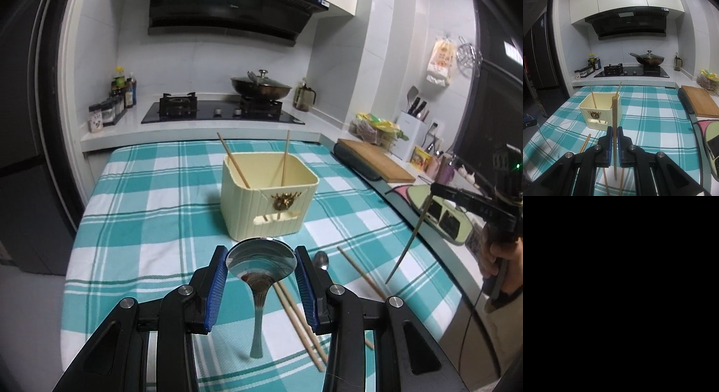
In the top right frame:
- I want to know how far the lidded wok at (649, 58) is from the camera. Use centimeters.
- Approximately 78.5 cm
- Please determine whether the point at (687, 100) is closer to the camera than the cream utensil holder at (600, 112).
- No
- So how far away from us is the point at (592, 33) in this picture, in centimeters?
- Approximately 109.4 cm
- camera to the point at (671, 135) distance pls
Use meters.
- Approximately 0.328 m
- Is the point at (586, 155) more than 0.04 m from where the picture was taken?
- Yes
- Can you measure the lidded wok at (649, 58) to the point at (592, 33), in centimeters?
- Approximately 95.4 cm
